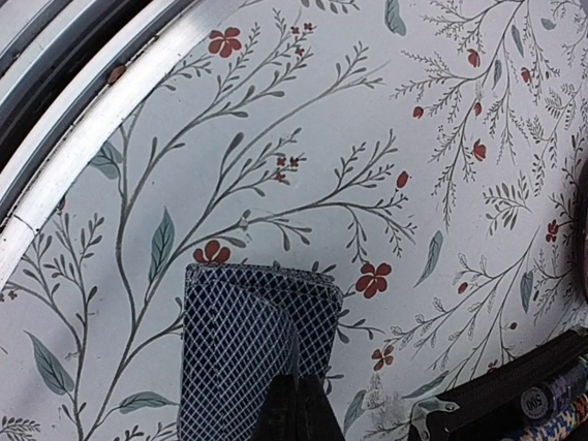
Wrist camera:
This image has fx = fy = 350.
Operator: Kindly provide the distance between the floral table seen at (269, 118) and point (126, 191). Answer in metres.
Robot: 0.066 m
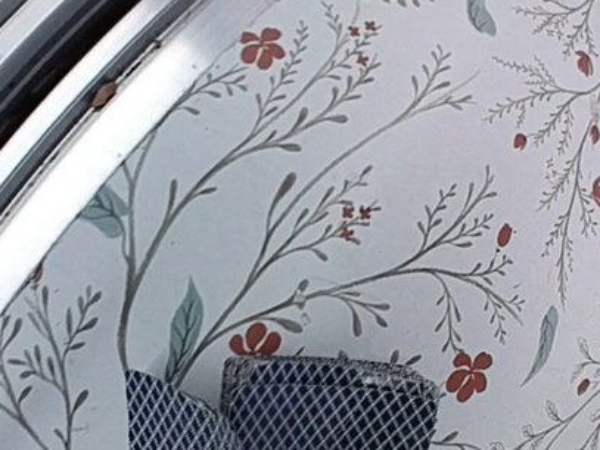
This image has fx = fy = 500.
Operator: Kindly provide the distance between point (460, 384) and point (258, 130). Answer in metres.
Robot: 0.108 m
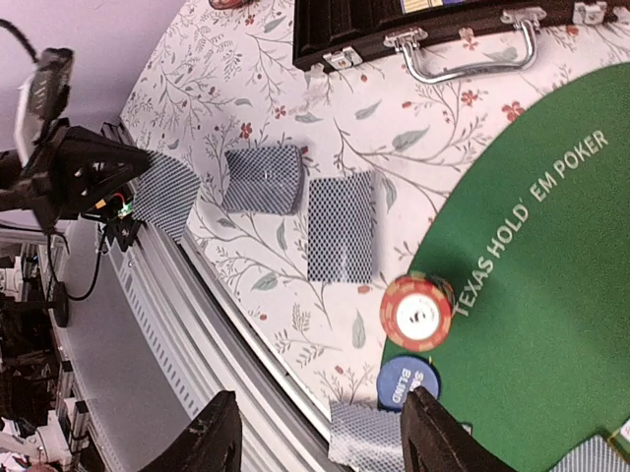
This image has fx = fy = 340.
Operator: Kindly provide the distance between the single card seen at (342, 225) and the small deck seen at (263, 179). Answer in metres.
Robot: 0.090 m
